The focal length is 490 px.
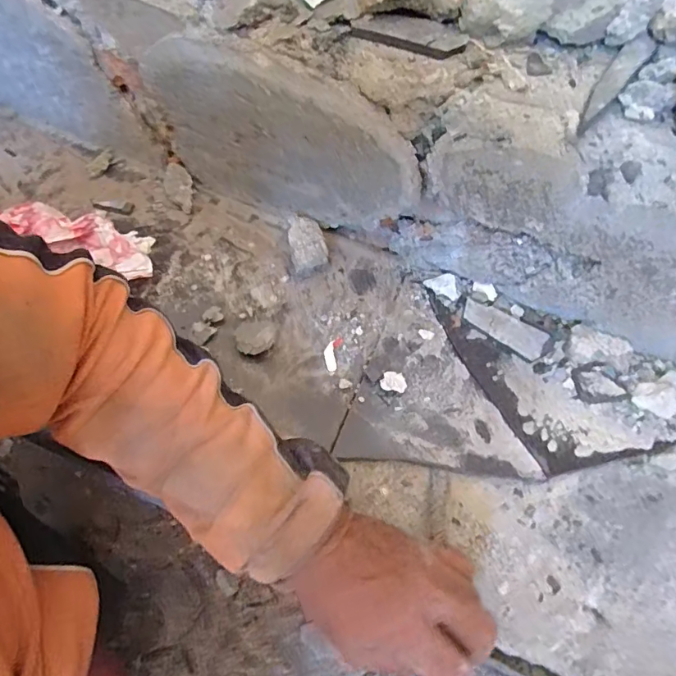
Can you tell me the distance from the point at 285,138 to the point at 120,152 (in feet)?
0.740

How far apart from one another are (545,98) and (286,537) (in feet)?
1.111

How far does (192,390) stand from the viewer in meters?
0.309

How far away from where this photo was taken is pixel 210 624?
0.482 m

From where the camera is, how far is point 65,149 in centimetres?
52.6

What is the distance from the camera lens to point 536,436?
1.329ft

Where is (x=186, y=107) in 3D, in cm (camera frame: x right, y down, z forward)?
(-13.5, -20.6, 42.5)

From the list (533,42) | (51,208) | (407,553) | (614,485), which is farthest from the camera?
(51,208)

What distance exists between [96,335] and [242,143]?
0.240 metres

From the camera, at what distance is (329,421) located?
405 millimetres

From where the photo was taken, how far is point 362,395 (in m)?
0.415

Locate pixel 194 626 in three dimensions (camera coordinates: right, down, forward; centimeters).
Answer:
(-13.9, 27.9, 48.1)

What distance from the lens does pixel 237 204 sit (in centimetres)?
50.6

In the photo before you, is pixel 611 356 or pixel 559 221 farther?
pixel 611 356

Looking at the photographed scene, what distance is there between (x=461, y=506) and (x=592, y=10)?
0.373 meters

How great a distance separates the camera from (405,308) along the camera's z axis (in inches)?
18.05

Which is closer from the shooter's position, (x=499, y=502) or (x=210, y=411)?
(x=210, y=411)

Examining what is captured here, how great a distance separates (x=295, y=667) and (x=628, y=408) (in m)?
0.378

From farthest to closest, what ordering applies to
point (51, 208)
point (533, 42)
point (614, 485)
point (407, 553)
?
point (51, 208) > point (614, 485) > point (533, 42) > point (407, 553)

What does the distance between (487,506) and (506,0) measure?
0.374 m

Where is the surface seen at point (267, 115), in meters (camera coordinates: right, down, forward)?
(-0.058, -0.181, 0.391)

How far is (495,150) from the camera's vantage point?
338 mm

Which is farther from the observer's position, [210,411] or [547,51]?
[547,51]
